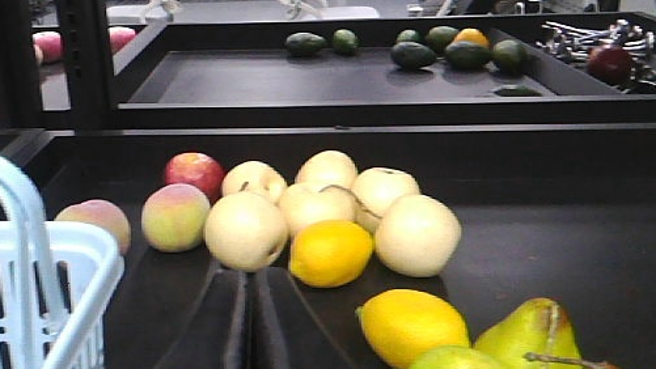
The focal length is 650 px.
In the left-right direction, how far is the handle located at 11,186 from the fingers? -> 10.8cm to the left
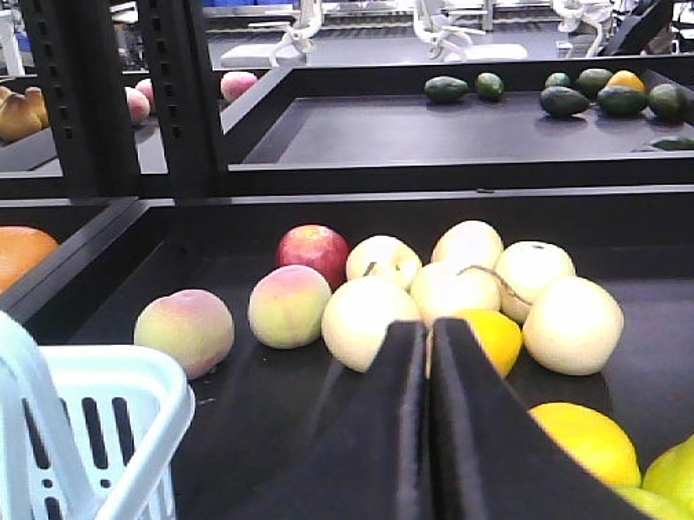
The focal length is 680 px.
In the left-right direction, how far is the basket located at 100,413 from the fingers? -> 17.0cm to the left
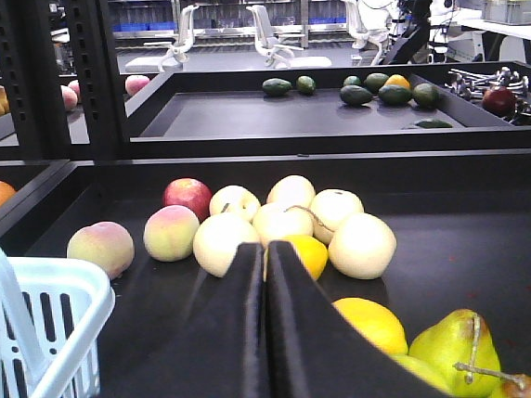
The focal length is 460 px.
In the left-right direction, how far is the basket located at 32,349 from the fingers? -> 12.6cm to the left
